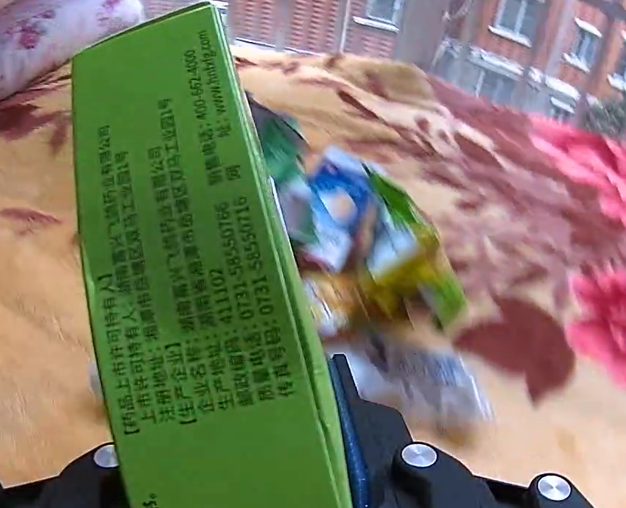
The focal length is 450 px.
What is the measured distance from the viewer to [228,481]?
62 mm

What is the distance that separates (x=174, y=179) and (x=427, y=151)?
0.440 meters

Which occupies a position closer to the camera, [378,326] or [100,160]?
[100,160]

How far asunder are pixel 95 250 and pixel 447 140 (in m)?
0.490

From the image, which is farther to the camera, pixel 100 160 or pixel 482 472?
pixel 482 472

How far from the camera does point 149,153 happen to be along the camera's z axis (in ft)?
0.248

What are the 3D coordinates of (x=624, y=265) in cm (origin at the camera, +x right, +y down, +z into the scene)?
(32.7, 1.0, 39.3)

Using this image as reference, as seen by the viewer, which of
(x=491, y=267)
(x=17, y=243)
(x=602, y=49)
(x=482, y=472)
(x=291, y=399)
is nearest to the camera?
(x=291, y=399)

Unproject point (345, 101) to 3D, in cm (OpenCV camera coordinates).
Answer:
(4.1, -18.6, 53.2)

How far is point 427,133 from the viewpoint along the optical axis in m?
0.504

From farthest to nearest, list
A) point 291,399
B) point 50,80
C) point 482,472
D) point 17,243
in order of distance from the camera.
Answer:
point 50,80, point 17,243, point 482,472, point 291,399

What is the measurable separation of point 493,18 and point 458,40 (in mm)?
74

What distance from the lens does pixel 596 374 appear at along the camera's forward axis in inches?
11.47

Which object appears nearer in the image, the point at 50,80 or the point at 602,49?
the point at 50,80

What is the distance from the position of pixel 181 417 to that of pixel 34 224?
317mm

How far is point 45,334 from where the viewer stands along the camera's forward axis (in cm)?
22.4

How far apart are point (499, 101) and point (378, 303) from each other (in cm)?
62.8

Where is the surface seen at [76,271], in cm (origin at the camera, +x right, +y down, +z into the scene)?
(-16.0, 1.1, 27.7)

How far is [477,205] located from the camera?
0.422m

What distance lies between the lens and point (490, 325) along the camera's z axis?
31.4 centimetres

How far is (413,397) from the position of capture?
0.245 meters

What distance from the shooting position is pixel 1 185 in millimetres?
340
